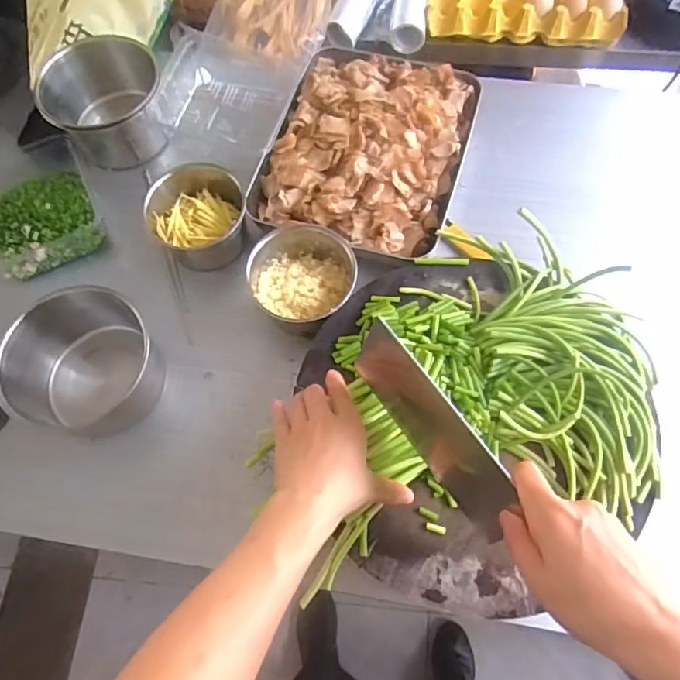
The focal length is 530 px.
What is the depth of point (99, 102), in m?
0.64
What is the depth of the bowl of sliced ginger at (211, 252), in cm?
64.2
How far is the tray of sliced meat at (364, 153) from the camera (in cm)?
67.1
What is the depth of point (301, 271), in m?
0.57
